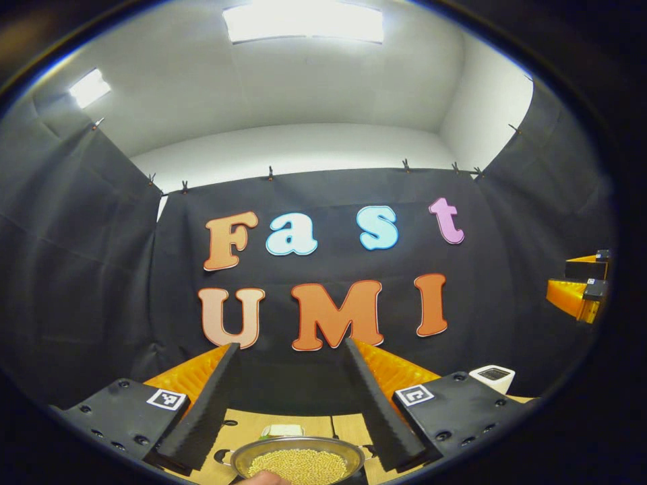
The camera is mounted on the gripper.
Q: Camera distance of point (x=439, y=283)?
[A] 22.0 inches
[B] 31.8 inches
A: A
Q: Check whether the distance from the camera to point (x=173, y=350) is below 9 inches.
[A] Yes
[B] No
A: B
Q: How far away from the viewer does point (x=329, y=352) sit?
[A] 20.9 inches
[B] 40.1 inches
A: A
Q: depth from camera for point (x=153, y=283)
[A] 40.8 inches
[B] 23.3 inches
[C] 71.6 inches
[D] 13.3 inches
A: B
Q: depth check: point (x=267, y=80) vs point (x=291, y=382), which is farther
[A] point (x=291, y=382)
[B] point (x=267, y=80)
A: B
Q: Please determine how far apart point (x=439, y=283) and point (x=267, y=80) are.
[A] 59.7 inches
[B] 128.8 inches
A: A
